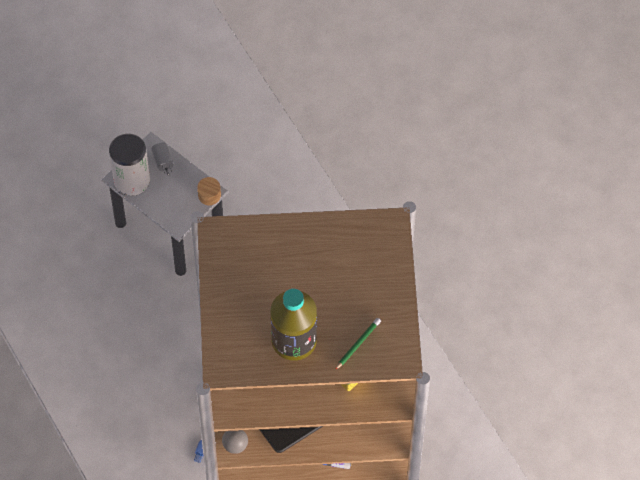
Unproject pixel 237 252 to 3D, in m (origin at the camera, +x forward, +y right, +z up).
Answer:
(3.716, -0.129, -0.020)

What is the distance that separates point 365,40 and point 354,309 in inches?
83.50

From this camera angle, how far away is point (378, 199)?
18.093ft

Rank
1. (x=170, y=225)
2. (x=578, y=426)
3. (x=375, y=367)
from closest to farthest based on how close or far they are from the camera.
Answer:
(x=375, y=367)
(x=170, y=225)
(x=578, y=426)

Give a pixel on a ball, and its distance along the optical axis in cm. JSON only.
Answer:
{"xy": [235, 441], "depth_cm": 388.3}

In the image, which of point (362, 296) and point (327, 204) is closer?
point (362, 296)

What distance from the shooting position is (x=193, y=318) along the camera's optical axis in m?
4.398

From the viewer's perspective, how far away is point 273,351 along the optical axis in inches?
143.29

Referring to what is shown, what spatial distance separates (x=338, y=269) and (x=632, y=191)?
77.09 inches

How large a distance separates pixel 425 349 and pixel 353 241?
2.266 feet

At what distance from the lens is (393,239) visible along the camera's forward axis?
3727 millimetres

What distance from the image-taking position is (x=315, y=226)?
3737mm

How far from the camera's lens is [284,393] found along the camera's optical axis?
3.787 metres

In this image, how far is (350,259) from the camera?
3.711m

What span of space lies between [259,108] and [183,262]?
1.263 feet

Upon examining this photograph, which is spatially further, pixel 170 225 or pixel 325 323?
pixel 170 225

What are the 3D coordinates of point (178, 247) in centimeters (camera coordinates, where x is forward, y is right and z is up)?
(433.3, -25.8, -1.4)

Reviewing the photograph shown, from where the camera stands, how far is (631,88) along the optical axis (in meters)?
5.651

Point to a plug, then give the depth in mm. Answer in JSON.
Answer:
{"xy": [162, 157], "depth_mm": 4326}
